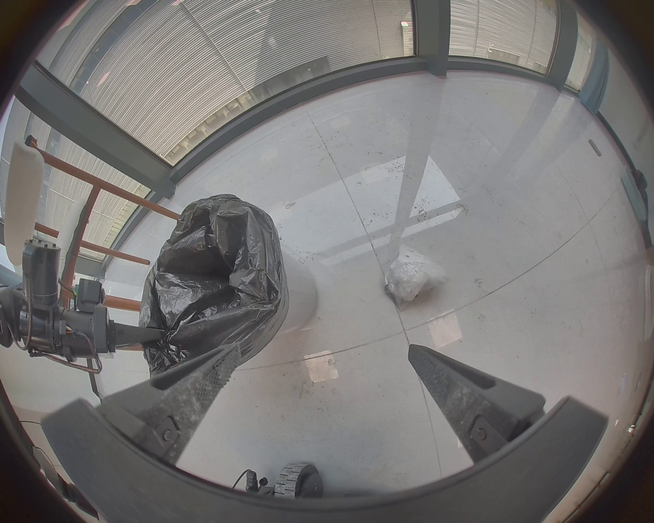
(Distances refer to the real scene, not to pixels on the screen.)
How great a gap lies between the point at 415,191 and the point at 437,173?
93 millimetres

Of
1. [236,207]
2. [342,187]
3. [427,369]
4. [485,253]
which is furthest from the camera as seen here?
[342,187]

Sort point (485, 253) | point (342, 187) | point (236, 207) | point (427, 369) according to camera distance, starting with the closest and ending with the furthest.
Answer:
point (427, 369), point (236, 207), point (485, 253), point (342, 187)

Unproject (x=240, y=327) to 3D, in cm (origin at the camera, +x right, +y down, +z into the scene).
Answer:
(-7.4, 5.6, 14.0)

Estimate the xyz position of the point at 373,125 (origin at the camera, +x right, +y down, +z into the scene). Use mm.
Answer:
(156, -444, 475)

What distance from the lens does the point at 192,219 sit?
0.676 ft

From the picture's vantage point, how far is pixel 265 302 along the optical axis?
14.4 centimetres

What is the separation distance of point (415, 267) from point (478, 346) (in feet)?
0.745

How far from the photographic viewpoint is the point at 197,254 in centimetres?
21.4

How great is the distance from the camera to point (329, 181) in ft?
1.523

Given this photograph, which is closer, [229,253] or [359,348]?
[229,253]

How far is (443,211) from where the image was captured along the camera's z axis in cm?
36.7

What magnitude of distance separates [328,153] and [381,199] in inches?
9.12

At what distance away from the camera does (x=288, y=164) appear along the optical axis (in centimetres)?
51.9

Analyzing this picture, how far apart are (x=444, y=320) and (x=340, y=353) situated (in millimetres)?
231

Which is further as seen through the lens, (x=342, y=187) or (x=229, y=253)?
(x=342, y=187)

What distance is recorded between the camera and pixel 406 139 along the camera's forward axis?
436 mm

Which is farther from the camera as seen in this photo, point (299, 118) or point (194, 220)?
point (299, 118)

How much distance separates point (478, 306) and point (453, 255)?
12.4 centimetres

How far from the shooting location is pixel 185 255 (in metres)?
0.214

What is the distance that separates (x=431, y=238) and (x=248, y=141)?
0.764m

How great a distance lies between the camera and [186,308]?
189 mm

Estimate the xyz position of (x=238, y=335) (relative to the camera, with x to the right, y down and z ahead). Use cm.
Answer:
(-7.7, 6.4, 13.9)
